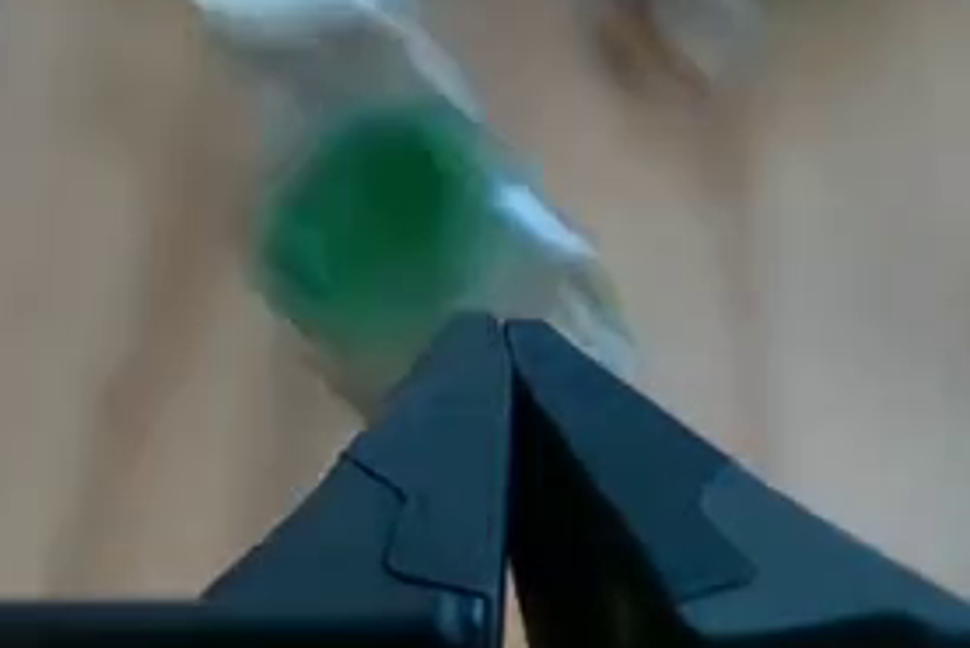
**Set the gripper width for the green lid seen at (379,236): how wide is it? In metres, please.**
0.037 m.

